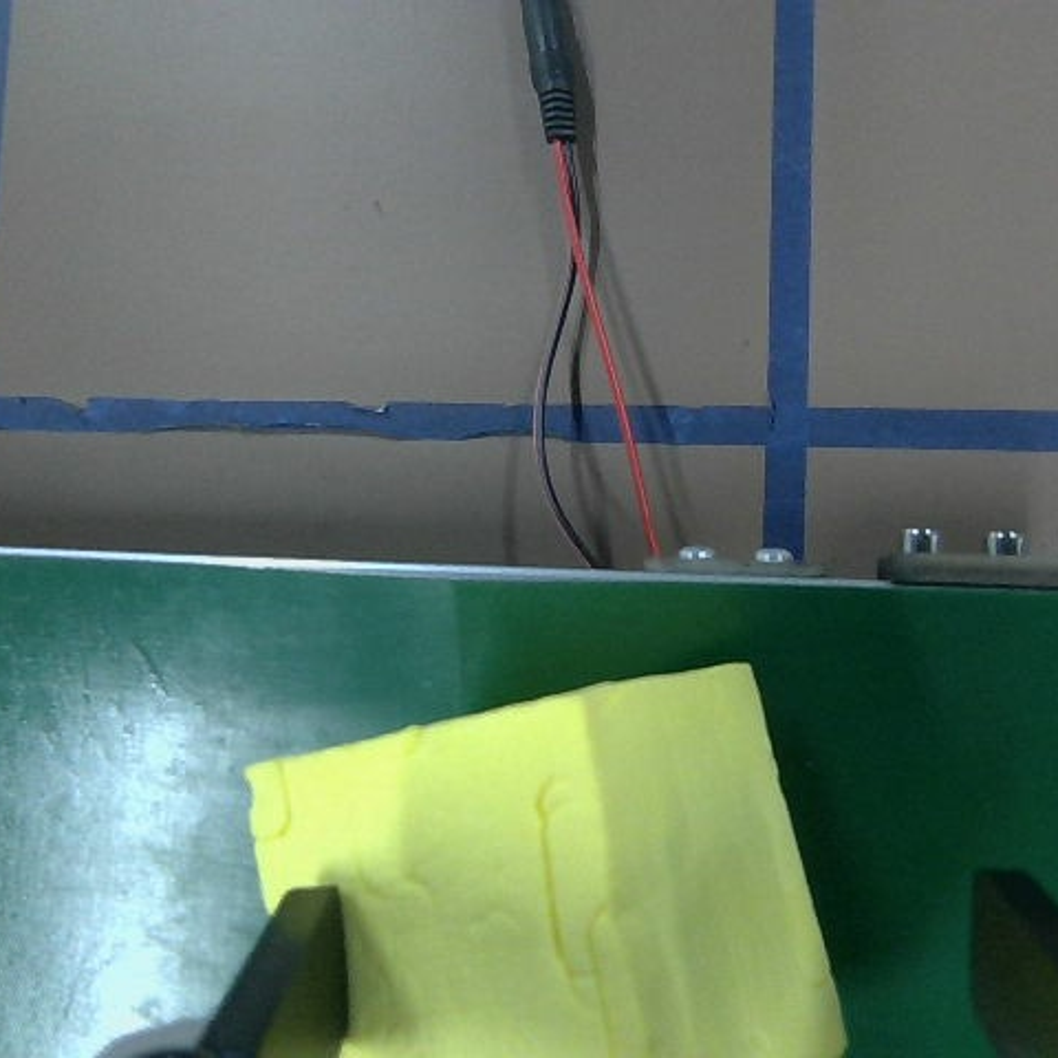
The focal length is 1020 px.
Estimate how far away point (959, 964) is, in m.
0.18
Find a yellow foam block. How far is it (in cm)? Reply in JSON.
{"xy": [565, 871], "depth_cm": 13.2}
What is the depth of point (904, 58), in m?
0.26
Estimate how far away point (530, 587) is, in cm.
19.5
